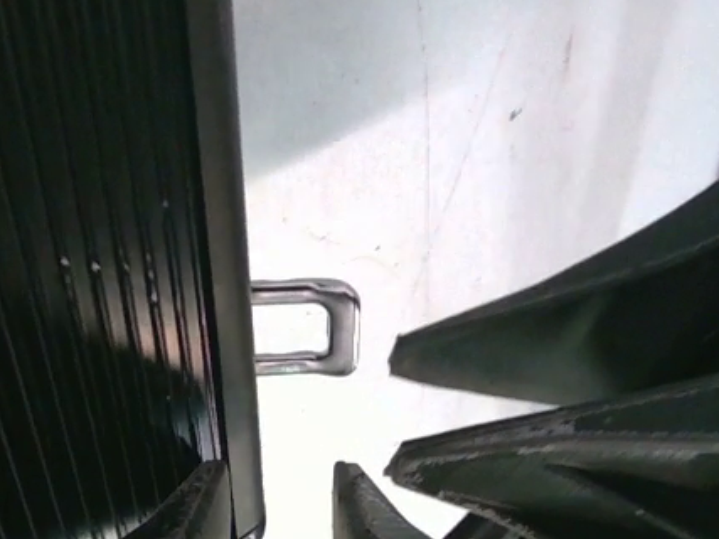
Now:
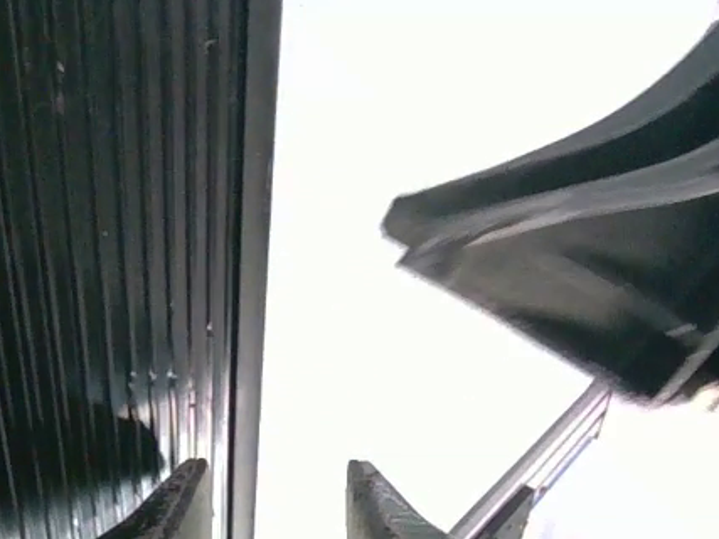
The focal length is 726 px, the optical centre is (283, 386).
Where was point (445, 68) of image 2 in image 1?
out of view
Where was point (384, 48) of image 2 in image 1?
out of view
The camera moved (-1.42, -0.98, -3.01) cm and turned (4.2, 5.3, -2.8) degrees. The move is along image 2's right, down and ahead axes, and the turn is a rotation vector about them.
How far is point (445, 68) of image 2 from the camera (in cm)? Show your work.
In image 1: out of view, so can't triangulate
Depth ~ 29.8 cm
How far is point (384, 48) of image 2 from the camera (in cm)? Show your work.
In image 1: out of view, so can't triangulate
Depth ~ 26.1 cm
